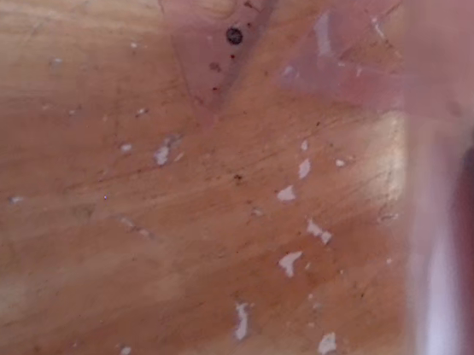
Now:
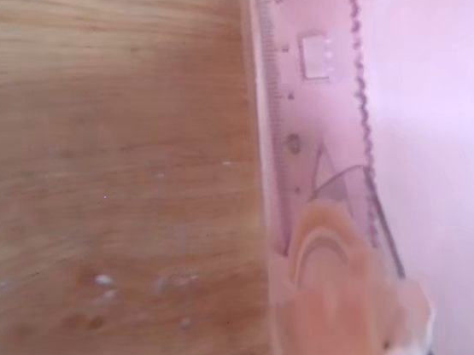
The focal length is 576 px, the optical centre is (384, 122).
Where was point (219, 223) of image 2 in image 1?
[11, 281]
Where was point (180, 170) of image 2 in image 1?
out of view
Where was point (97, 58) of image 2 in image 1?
out of view
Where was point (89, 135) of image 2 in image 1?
out of view
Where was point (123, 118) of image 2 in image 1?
out of view
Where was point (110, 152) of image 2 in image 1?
out of view
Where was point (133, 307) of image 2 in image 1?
out of view
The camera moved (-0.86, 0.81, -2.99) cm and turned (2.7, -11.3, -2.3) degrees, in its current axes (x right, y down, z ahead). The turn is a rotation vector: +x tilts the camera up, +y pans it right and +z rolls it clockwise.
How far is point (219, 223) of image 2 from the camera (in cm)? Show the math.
In image 1: (11, 281)
Lens distortion: small, but non-square pixels can throw off triangulation
Estimated depth ≈ 16.4 cm
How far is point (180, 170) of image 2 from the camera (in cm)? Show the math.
In image 1: out of view, so can't triangulate
Estimated depth ≈ 16.3 cm
